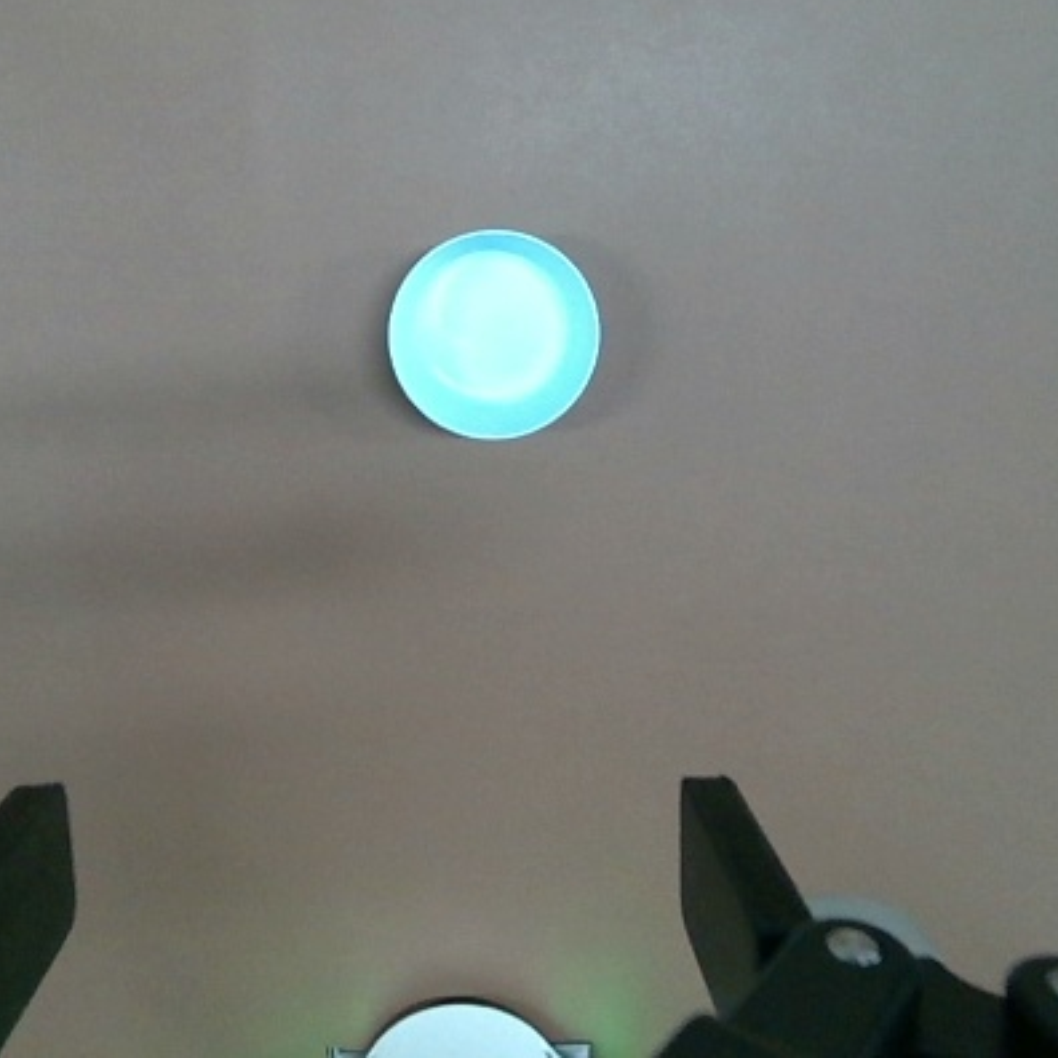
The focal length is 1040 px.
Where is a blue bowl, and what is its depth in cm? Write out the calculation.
Pixel: (495, 311)
Edge pixels: (420, 261), (567, 408)
Apparent size = √((567 − 420)² + (408 − 261)²) = 208 px
Actual size ≈ 12.1 cm
Depth = focal length × actual size / apparent size = 1040 × 12.1 / 208 = 60.5 cm
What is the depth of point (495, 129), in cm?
59.9
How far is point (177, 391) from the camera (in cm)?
63.2
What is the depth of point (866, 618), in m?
0.659
